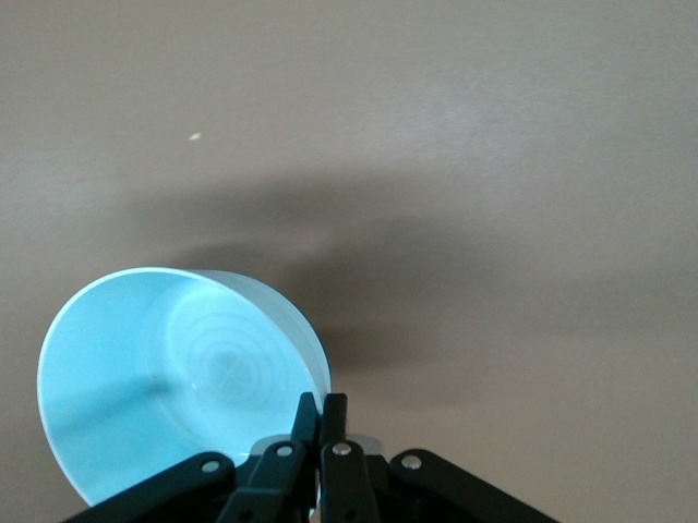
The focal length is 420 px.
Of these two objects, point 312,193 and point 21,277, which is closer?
point 312,193

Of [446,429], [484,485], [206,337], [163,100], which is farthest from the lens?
[446,429]

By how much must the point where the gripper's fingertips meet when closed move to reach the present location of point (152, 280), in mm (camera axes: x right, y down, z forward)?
(-73, -52, 13)

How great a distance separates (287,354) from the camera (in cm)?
20.1

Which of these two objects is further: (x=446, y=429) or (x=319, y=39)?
(x=446, y=429)

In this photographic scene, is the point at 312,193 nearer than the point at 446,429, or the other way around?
the point at 312,193

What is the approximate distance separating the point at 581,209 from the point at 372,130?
0.122 meters

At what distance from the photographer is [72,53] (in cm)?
23.3

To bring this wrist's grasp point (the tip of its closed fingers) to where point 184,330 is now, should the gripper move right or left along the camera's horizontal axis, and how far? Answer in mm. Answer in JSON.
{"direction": "left", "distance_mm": 71}

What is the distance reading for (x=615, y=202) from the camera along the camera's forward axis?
8.91 inches

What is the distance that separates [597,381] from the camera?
0.248m

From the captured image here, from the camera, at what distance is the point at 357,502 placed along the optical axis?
0.089 meters

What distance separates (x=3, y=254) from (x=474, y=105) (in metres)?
0.295

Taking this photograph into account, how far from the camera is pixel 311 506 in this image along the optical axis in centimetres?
12.7

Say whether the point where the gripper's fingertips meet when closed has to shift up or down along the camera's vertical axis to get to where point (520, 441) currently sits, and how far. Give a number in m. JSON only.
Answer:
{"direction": "down", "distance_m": 0.051}

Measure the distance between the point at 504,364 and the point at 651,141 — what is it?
144mm

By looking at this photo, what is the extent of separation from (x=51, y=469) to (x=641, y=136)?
0.423 metres

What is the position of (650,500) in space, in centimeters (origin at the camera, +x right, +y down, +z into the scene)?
(18.6, 14.8, 26.1)

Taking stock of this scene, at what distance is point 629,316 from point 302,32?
240 millimetres

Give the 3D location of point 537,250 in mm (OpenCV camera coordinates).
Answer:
(104, -7, 235)

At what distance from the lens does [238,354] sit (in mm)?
205

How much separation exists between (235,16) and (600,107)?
0.648ft

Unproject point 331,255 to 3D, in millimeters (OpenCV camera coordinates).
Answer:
(-12, -4, 245)

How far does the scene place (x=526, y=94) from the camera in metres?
0.219

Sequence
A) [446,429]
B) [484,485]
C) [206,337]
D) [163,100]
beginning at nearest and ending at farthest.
[484,485]
[206,337]
[163,100]
[446,429]

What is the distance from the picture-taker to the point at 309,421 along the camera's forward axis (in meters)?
0.137

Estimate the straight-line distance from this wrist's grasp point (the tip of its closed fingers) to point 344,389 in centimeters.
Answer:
9.9
